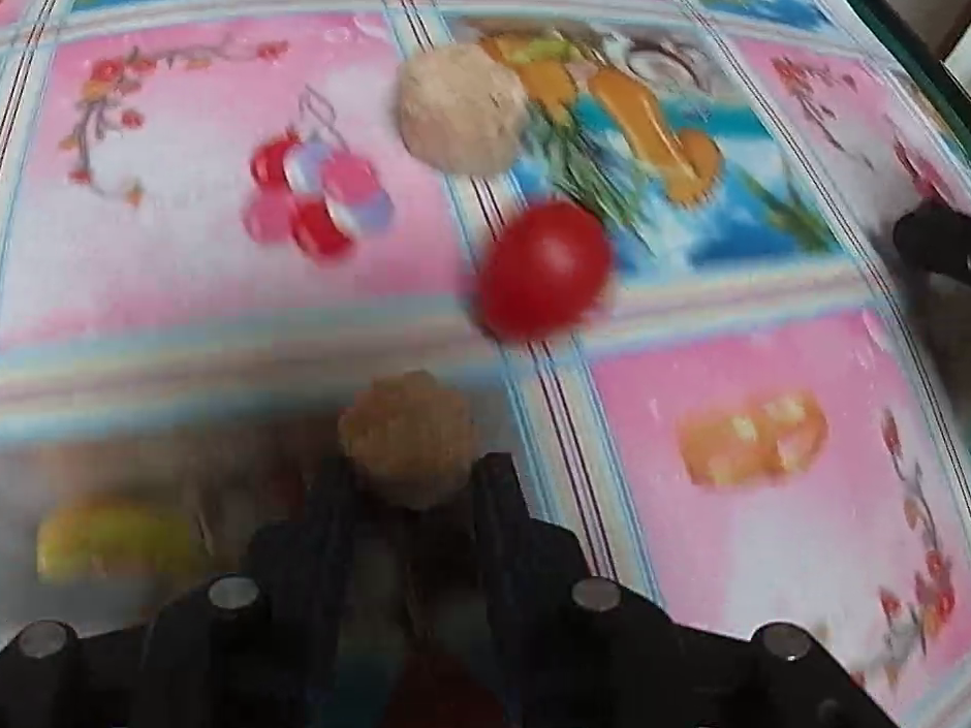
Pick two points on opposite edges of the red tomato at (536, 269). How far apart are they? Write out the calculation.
Real size ~ 2.8 cm
Opposite edges: (502, 224), (579, 325)
Apparent size = sqrt((579 - 502)**2 + (325 - 224)**2) = 127 px
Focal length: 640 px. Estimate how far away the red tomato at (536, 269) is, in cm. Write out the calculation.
Depth = focal length * real size / apparent size = 640 * 2.8 / 127 = 14.1 cm
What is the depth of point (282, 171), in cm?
16.8
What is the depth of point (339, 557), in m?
0.088
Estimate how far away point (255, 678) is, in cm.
6.4
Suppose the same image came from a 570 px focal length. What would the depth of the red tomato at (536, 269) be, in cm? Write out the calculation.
Depth = focal length * real size / apparent size = 570 * 2.8 / 127 = 12.6 cm
